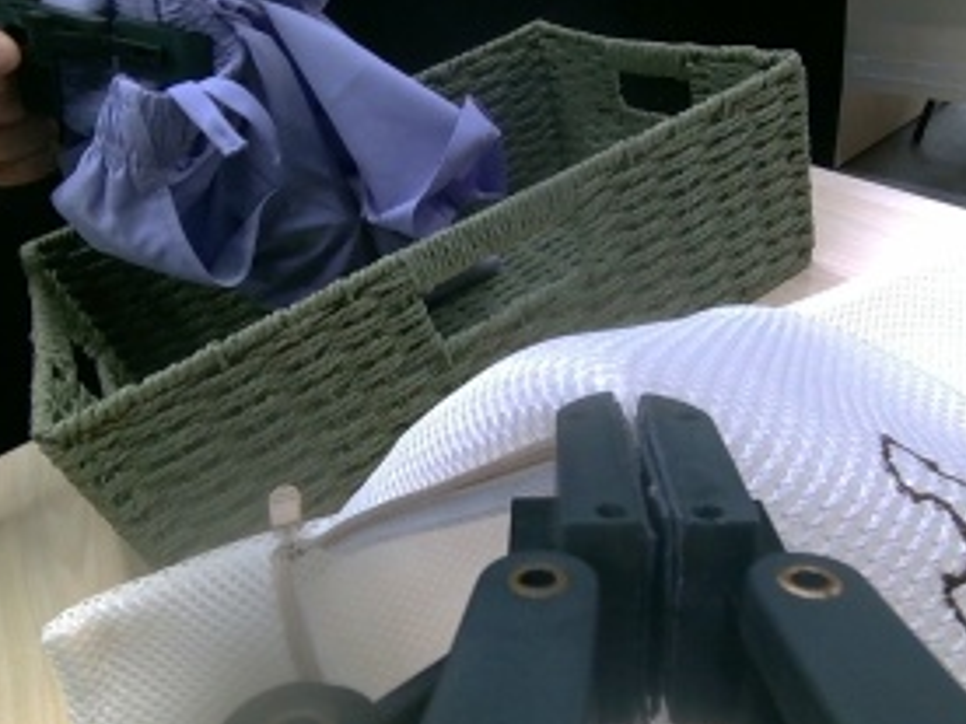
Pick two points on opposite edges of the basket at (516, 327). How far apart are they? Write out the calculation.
Actual size ≈ 37.2 cm
Edges: (41, 437), (807, 101)
Size in the image = √((807 - 41)² + (437 - 101)²) = 836 px
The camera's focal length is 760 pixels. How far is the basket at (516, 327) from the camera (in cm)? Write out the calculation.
Depth = focal length · actual size / size in the image = 760 · 37.2 / 836 = 33.8 cm
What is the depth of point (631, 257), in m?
0.372
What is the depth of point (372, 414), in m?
0.333
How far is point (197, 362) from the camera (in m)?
0.284
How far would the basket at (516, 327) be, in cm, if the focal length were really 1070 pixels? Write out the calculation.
Depth = focal length · actual size / size in the image = 1070 · 37.2 / 836 = 47.6 cm
